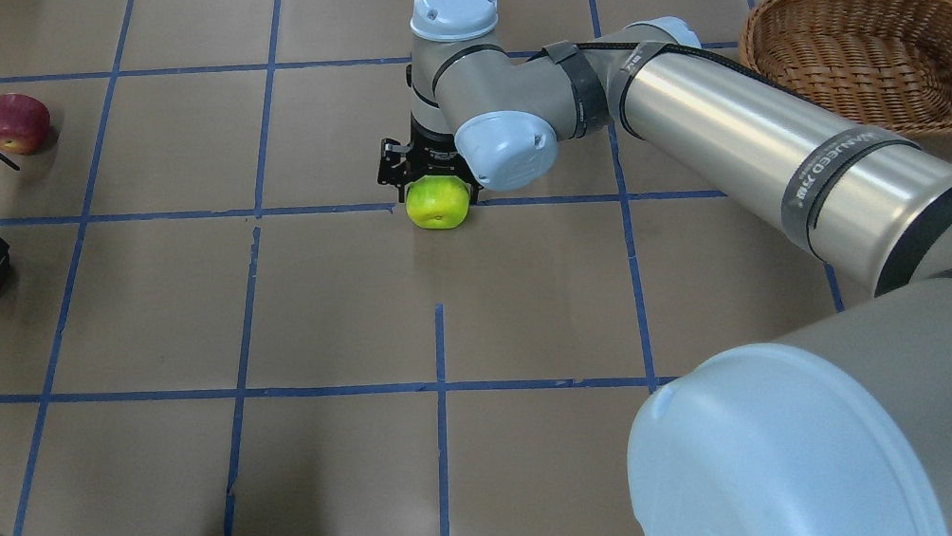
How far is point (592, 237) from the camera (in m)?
0.85
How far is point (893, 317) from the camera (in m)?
0.24
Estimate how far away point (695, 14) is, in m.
0.99
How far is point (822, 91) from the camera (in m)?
0.90
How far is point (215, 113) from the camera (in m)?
0.97
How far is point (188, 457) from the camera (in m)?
0.77
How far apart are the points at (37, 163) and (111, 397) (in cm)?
37.1
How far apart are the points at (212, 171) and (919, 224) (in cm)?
81.6
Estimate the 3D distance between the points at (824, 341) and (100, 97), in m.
1.00
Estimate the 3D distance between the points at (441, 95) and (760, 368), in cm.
39.7
